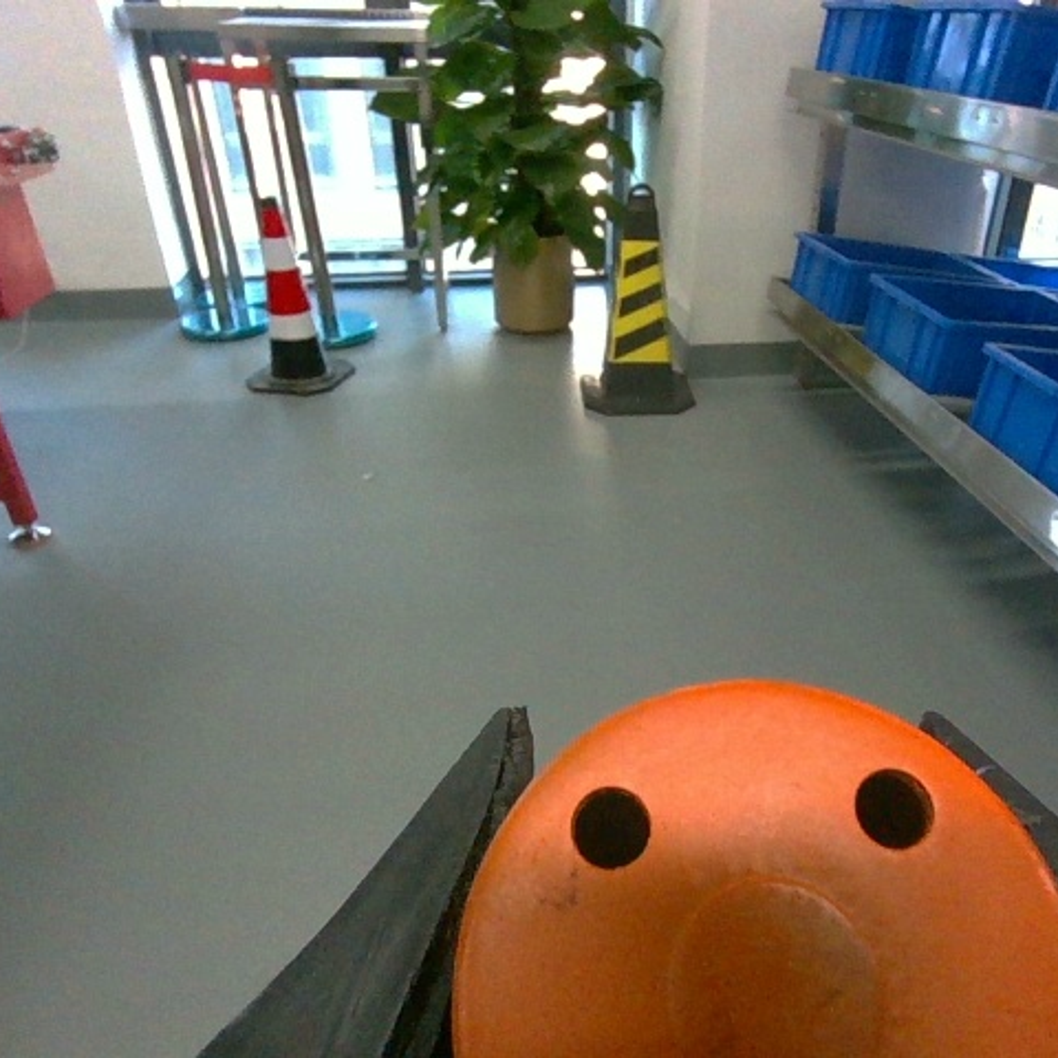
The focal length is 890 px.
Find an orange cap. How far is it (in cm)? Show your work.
Pixel: (754, 869)
Edges: (481, 869), (1045, 869)
Size in pixels = 1045 − 481 = 564 px
Real size ≈ 4.2 cm
Distance from the camera = focal length × real size ÷ size in pixels = 890 × 4.2 ÷ 564 = 6.6 cm
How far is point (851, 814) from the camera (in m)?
0.066
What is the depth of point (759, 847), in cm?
6.5
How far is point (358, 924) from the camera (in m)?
0.069
